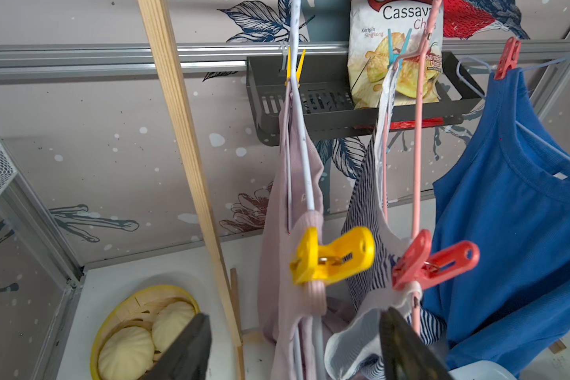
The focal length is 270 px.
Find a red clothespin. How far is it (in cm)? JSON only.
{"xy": [508, 61], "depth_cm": 37.0}
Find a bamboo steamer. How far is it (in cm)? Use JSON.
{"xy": [136, 312], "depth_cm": 48.1}
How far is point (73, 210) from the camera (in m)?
0.535
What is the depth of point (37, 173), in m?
0.473
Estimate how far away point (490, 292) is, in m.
0.400
